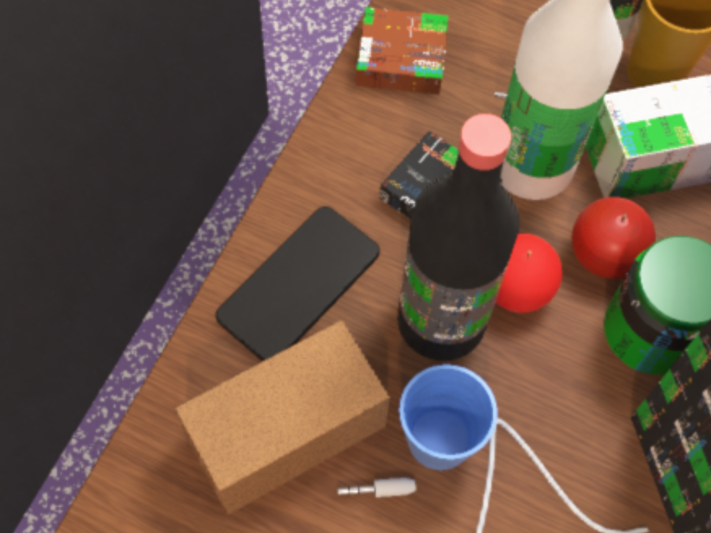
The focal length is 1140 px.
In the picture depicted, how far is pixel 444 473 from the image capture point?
917mm

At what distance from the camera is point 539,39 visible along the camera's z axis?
0.849 meters

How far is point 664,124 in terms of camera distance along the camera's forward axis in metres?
0.964

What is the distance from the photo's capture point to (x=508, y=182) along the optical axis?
1014 millimetres

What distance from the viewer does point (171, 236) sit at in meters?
1.703

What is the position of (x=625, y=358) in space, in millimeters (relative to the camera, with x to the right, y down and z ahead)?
(222, 76, 946)

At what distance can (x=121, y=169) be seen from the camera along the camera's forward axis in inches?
55.87

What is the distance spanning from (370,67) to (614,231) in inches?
10.71

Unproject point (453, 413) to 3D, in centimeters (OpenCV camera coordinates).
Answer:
(7.9, 12.0, 93.3)

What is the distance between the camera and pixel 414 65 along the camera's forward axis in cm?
104.6

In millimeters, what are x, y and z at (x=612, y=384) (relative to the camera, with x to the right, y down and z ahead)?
(213, 98, 952)

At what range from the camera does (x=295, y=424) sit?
0.850 meters

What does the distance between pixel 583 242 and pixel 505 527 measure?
0.793 feet

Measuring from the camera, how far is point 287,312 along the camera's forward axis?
963 mm
